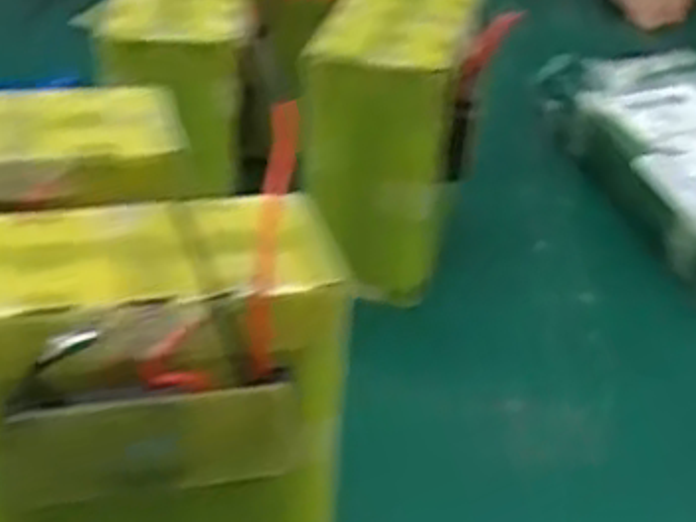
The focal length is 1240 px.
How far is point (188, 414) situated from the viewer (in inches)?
17.42

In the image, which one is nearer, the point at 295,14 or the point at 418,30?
the point at 418,30

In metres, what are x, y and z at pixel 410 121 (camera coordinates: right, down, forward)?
(0.032, -0.072, 0.643)

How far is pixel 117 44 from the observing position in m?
0.638

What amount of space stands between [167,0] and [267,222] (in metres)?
0.287

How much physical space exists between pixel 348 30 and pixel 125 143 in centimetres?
18.3

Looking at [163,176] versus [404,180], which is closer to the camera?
[163,176]

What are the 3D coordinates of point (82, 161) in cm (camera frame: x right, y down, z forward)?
(-11.2, -4.2, 52.4)

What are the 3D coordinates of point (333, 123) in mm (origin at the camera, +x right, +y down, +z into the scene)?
(-8, -72, 646)

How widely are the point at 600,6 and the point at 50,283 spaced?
31.52 inches

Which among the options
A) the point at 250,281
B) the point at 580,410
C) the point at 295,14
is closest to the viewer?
the point at 250,281

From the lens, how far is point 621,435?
0.592 m

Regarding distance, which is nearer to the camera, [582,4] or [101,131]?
[101,131]

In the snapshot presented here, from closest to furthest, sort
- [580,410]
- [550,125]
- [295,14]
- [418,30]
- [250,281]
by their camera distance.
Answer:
1. [250,281]
2. [580,410]
3. [418,30]
4. [295,14]
5. [550,125]

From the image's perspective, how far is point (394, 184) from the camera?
0.658 meters

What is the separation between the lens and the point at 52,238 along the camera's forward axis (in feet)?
1.483

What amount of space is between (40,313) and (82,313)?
0.046 ft

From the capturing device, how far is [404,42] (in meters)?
0.657

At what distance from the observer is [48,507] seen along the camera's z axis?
0.452 meters

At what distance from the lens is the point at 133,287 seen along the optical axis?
0.435m

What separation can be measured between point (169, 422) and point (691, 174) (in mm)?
426

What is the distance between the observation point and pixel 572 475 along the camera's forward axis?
1.848 feet

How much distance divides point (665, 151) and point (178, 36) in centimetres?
32.5
